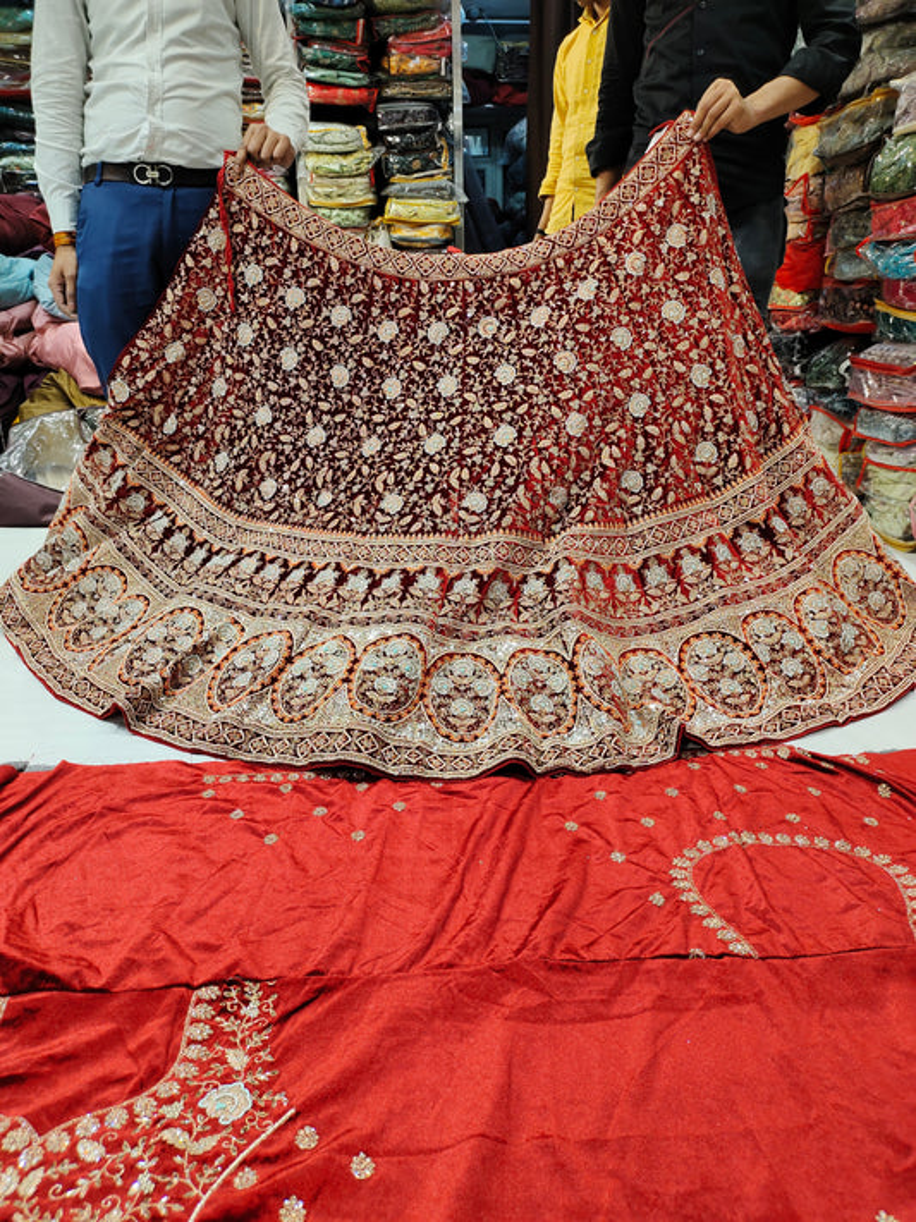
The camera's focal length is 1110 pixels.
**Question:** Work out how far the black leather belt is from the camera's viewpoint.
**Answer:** 2.52 m

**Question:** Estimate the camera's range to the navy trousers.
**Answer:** 2.55 m

